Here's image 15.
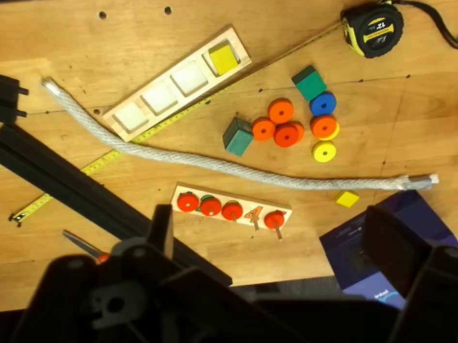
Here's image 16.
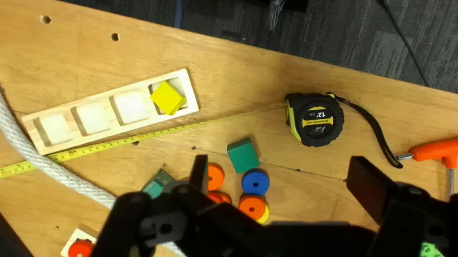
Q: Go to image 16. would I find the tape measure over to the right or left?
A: Right.
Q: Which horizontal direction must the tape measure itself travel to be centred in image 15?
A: Left.
